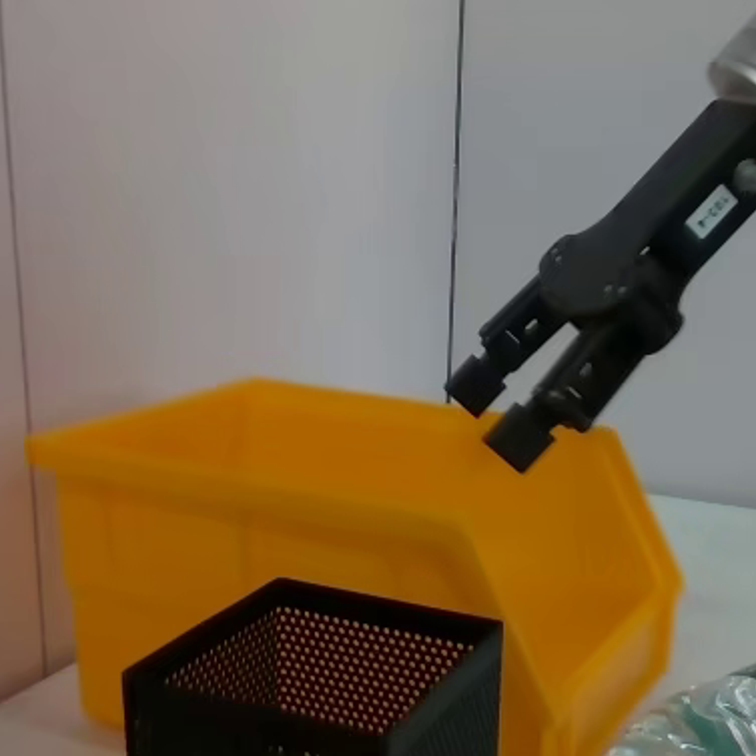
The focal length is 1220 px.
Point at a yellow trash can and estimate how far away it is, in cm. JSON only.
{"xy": [203, 498], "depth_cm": 41.8}
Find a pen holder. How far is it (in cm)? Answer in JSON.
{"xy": [309, 734], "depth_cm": 27.2}
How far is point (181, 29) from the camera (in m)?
0.56
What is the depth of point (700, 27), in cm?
75.8
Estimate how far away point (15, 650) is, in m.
0.52
